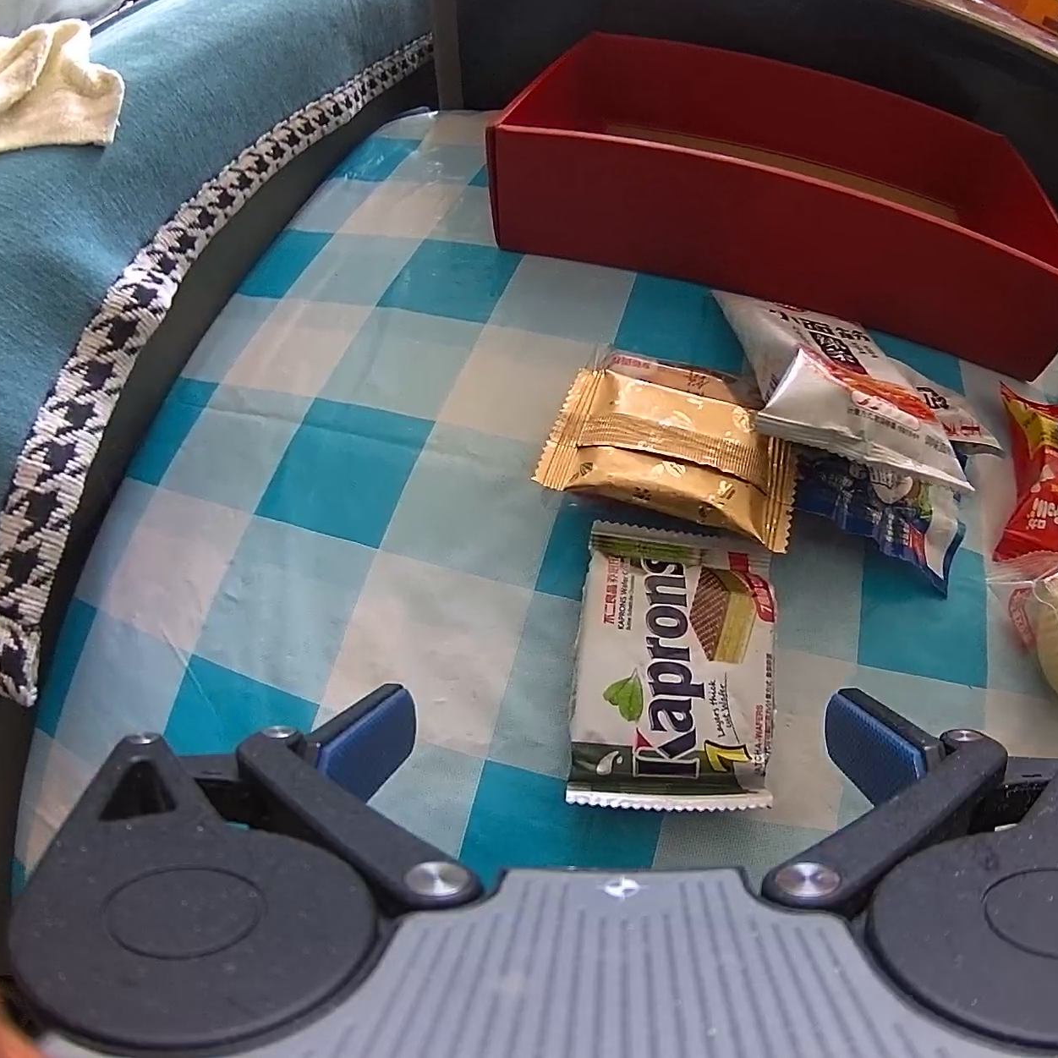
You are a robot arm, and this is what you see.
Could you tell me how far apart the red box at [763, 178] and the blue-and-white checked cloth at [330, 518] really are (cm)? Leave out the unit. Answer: 21.2
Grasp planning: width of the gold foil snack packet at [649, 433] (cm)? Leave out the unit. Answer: 7.8
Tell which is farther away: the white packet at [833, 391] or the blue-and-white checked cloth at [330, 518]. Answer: blue-and-white checked cloth
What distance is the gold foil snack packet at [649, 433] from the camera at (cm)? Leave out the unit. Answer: 19.1
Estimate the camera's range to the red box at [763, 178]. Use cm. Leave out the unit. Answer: 21.8
